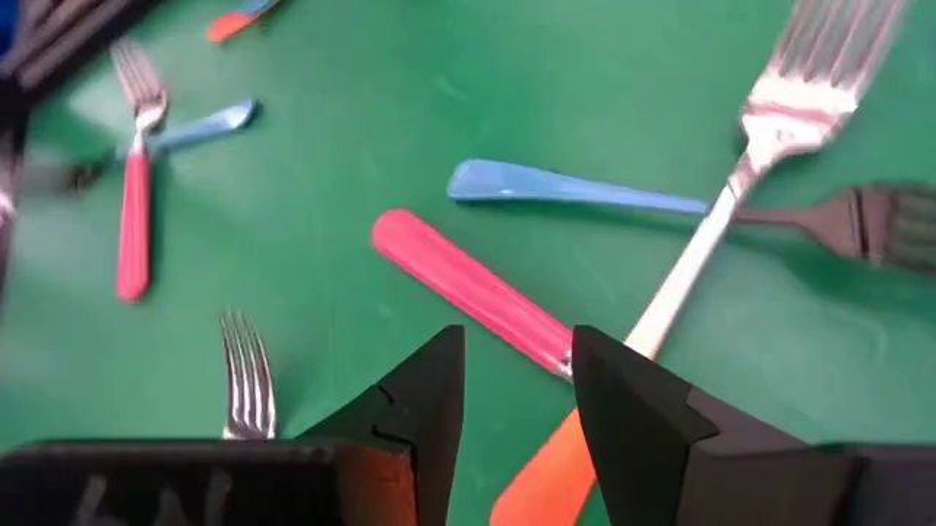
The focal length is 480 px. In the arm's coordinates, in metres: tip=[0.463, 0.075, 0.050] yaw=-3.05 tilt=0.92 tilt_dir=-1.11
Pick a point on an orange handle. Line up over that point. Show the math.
Orange handle: at (544, 471)
Spot straight below the gripper: (571, 385)
Error right in the image ≈ -0.009 m
Error up in the image ≈ -0.023 m
Image right, in the arm's axes = (cos(yaw), sin(yaw)) = (cos(-3.05), sin(-3.05)) = (-0.996, -0.091)
Image up, in the arm's axes = (-sin(yaw), cos(yaw)) = (0.091, -0.996)
Move = error right * image right + error up * image up = -0.009 * (-0.996, -0.091) + (-0.023) * (0.091, -0.996) = (0.007, 0.024) m
Target = tip + move = (0.463, 0.075) + (0.007, 0.024) = (0.470, 0.099) m
Distance to move = sqrt(0.007^2 + 0.024^2) = 0.025 m
Lined up already (within 0.02 m)? 0.025 >= 0.02, so no
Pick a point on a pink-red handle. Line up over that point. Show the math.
Pink-red handle: at (471, 292)
Spot straight below the gripper: (571, 385)
Error right in the image ≈ -0.029 m
Error up in the image ≈ 0.033 m
Image right, in the arm's axes = (cos(yaw), sin(yaw)) = (cos(-3.05), sin(-3.05)) = (-0.996, -0.091)
Image up, in the arm's axes = (-sin(yaw), cos(yaw)) = (0.091, -0.996)
Move = error right * image right + error up * image up = -0.029 * (-0.996, -0.091) + 0.033 * (0.091, -0.996) = (0.032, -0.030) m
Target = tip + move = (0.463, 0.075) + (0.032, -0.030) = (0.495, 0.045) m
Distance to move = sqrt(0.032^2 + (-0.030)^2) = 0.044 m
Lined up already (within 0.02 m)? 0.044 >= 0.02, so no
